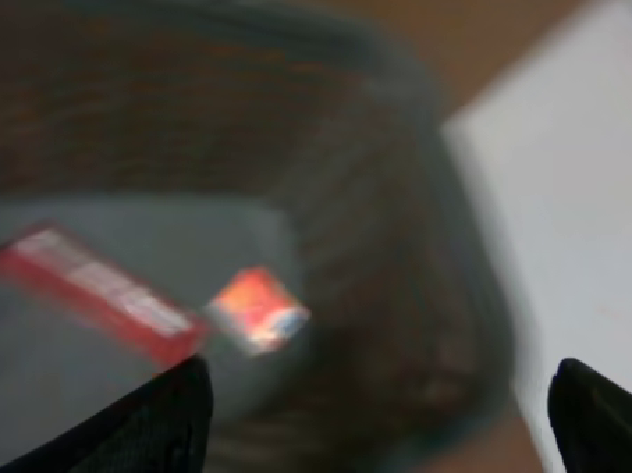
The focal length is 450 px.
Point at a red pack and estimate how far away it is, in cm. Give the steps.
Position in the image: (89, 290)
Edge pixels: (7, 242), (198, 346)
Size in the image = sqrt((198 - 7)^2 + (346 - 242)^2) = 217 px
Physical size: about 17.8 cm
Depth = focal length * physical size / size in the image = 450 * 17.8 / 217 = 36.9 cm
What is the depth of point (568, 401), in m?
0.087
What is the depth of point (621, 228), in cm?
54.5
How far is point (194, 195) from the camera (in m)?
0.464
